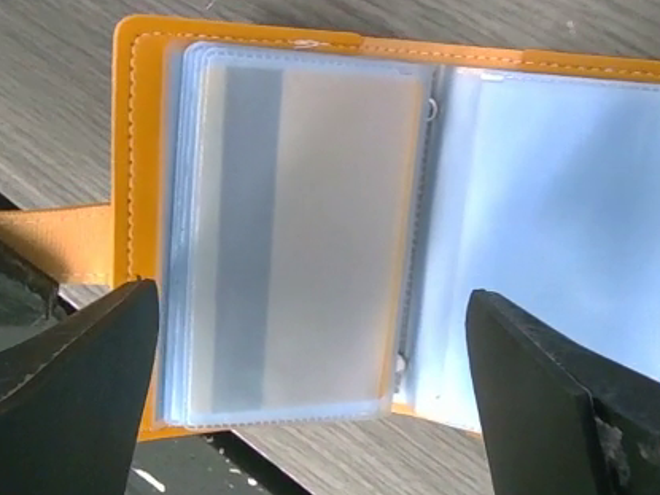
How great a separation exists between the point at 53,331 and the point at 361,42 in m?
0.099

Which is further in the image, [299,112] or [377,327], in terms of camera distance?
[377,327]

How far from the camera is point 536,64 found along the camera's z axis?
6.44 inches

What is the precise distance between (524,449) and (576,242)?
6.9 cm

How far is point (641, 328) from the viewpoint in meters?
0.164

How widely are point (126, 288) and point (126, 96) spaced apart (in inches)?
1.64

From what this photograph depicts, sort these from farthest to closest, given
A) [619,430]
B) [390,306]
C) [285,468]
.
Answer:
[285,468] > [390,306] > [619,430]

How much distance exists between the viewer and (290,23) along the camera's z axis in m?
0.188

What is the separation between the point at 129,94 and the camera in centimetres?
14.7

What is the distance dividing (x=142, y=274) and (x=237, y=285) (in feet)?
0.072

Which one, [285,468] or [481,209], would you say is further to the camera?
[285,468]

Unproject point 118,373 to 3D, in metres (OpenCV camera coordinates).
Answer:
(-0.038, 0.023, 0.125)

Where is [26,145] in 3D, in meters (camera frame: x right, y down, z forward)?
(-0.106, -0.035, 0.235)

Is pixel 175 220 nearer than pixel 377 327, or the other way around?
pixel 175 220

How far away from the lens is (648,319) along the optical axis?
0.163 m

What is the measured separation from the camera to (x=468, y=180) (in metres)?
0.170

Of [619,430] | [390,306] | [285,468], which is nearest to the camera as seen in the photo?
[619,430]

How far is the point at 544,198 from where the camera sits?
0.164 metres

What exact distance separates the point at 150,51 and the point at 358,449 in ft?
0.434

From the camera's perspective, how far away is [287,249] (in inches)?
6.43

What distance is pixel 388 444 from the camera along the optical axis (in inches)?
8.20

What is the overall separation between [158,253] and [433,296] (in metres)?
0.071

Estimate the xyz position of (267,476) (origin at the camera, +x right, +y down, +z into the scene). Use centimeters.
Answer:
(-2.1, 7.6, 23.0)
